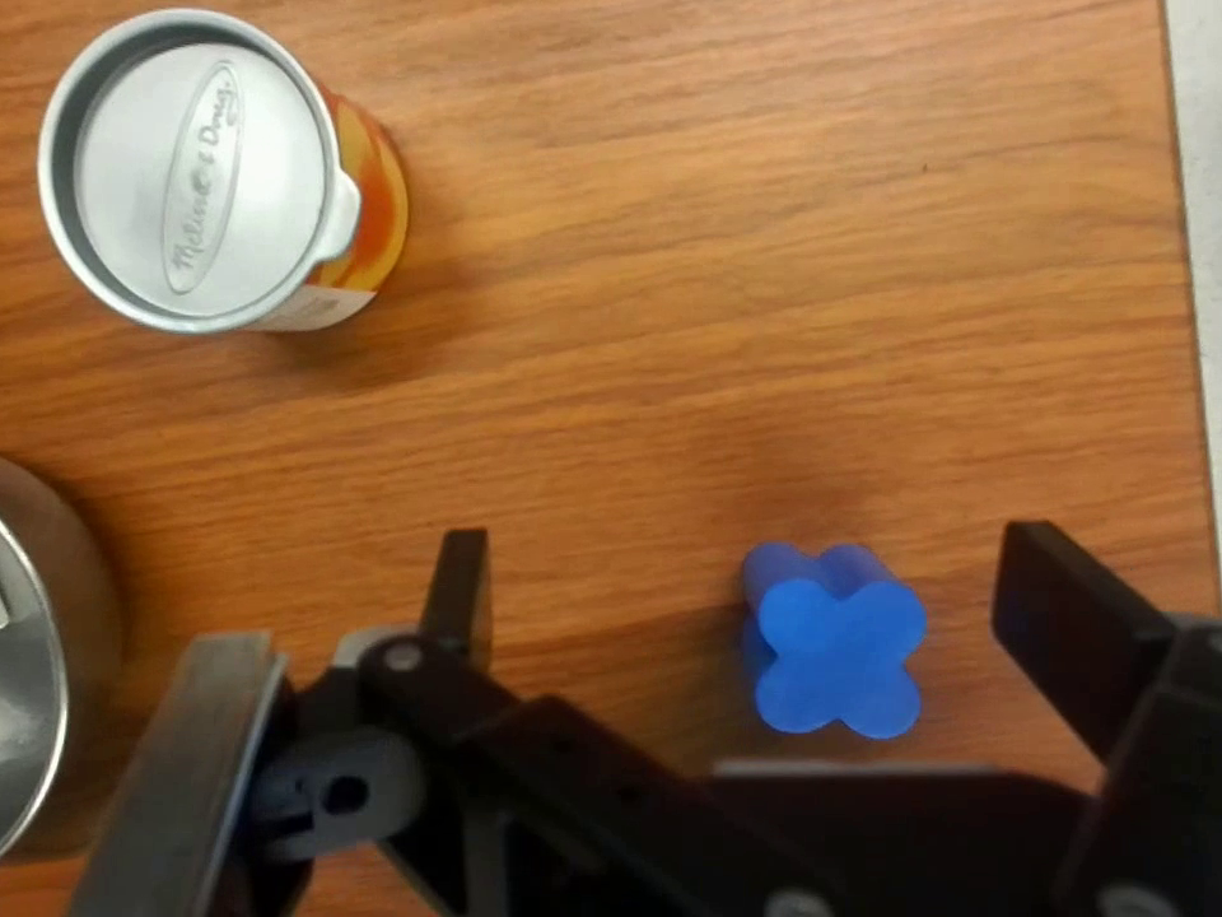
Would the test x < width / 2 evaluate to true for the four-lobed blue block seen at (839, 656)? no
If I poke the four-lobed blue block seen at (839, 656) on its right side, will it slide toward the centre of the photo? yes
